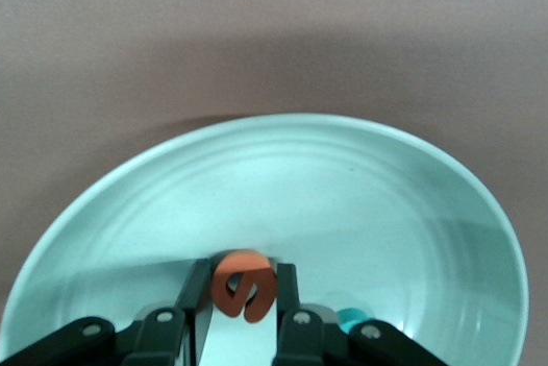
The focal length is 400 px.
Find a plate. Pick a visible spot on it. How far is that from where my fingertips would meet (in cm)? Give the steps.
Where the fingertips would meet: at (246, 288), depth ≈ 16.4 cm
Plate: at (391, 233), depth ≈ 16.6 cm
Ahead = object depth − fingertip depth = 16.6 − 16.4 = 0.2 cm
Right of the fingertips ≈ 6.0 cm
Down from the fingertips ≈ -2.2 cm
Straight-line distance = √(ahead² + right² + down²) = √(0.2² + 6.0² + (-2.2)²) = 6.4 cm
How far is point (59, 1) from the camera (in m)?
0.128
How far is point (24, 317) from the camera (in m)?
0.135
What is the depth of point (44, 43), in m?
0.131
